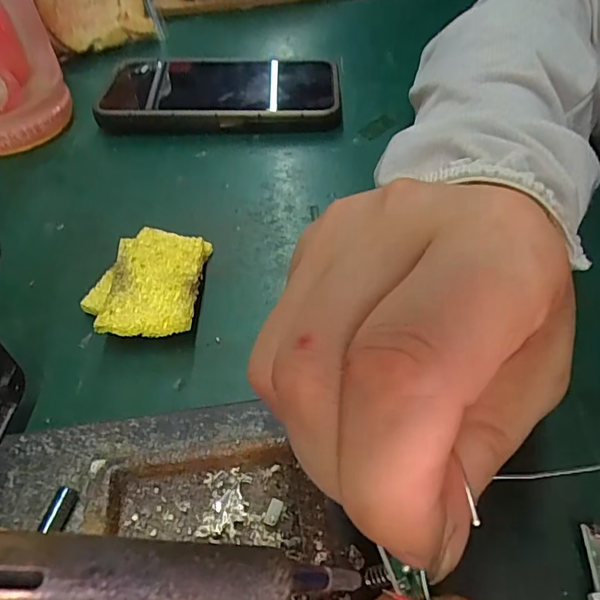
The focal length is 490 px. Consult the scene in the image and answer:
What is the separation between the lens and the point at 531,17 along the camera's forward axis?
0.229 metres

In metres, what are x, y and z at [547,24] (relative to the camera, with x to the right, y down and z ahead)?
(0.116, -0.129, 0.231)

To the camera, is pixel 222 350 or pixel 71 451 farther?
pixel 222 350

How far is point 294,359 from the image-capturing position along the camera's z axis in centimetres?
9.3

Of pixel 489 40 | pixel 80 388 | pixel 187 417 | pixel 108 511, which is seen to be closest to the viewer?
pixel 108 511

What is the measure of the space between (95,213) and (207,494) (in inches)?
6.80

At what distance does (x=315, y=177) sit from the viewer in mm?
281

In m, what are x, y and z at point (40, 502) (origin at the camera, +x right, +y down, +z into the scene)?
(-0.084, 0.065, 0.160)

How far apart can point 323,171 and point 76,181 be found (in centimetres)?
14.4

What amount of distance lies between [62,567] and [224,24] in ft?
1.590

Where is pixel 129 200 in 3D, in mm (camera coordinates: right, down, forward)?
(-95, -56, 276)

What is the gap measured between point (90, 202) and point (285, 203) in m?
0.109

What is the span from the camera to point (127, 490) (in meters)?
0.168

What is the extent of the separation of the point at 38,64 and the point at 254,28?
213 millimetres

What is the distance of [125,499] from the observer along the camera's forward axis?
0.545 ft

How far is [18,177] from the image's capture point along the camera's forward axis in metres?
0.293

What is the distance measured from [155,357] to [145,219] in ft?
0.306

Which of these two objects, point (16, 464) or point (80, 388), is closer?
point (16, 464)

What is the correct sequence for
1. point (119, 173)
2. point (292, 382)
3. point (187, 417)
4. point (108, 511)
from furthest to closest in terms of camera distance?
point (119, 173)
point (187, 417)
point (108, 511)
point (292, 382)

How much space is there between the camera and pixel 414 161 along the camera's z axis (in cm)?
18.7

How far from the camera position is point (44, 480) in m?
0.164

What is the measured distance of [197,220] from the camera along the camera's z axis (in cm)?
26.6

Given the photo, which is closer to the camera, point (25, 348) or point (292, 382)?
point (292, 382)
